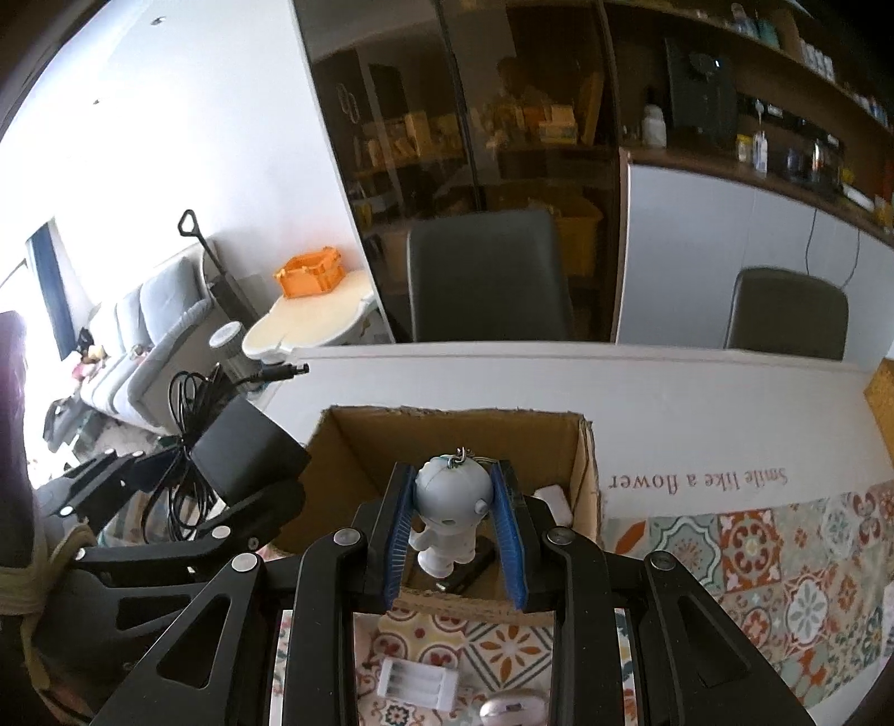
A gripper closing on the astronaut figurine seen at x=454, y=490 needs an opening of about 0.021 m.
Relative to the camera, the box seen at x=355, y=447 sits at a depth of 0.344 m.
The camera's distance to the astronaut figurine seen at x=454, y=490 comes out to 0.101 m.
The estimated distance from the astronaut figurine seen at x=454, y=490 to the box seen at x=355, y=447 is 0.266 m.
